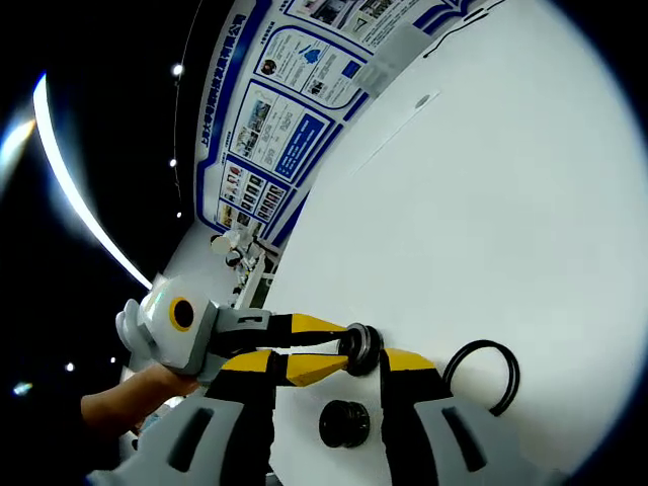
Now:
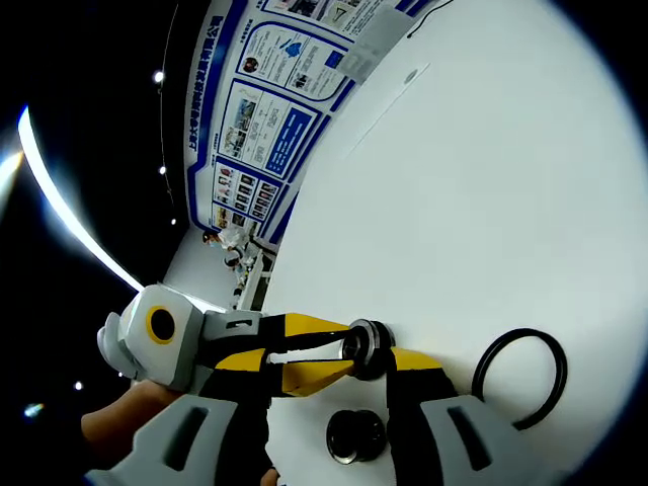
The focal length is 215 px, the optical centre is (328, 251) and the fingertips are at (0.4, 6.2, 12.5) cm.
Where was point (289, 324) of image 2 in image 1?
[295, 322]
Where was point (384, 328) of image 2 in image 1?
[375, 332]
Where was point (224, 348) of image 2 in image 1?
[235, 340]
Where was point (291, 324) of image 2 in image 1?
[296, 323]
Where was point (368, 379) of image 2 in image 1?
[358, 374]
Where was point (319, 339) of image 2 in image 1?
[320, 337]
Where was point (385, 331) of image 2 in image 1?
[376, 334]
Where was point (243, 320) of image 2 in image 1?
[254, 316]
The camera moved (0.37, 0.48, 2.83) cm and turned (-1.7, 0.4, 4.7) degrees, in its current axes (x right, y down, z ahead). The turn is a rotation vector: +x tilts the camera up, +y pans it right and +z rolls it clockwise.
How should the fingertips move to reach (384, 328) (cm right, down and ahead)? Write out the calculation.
Same point in image 1: (375, 332)
Lens distortion: small
With the camera's turn undone = (375, 332) rotated by (1.7, -0.4, -4.7) degrees = (379, 321)
Parallax in y = 321 - 328 = -7 px, too small to triangulate
Estimated depth ≈ 13.3 cm
Right of the camera ≈ 3.7 cm
Down from the camera ≈ 5.2 cm
From the fingertips = (right, down, depth) - fingertips = (3.7, 5.2, 13.3) - (0.4, 6.2, 12.5) = (3.3, -1.0, 0.8) cm
Between the fingers? maybe
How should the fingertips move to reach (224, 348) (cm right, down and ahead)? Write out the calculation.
Same point in image 1: (235, 340)
Lens distortion: too large to triangulate
Estimated depth ≈ 14.6 cm
Right of the camera ≈ -8.4 cm
Down from the camera ≈ 7.9 cm
From the fingertips = (right, down, depth) - fingertips = (-8.4, 7.9, 14.6) - (0.4, 6.2, 12.5) = (-8.8, 1.7, 2.1) cm
Between the fingers? no
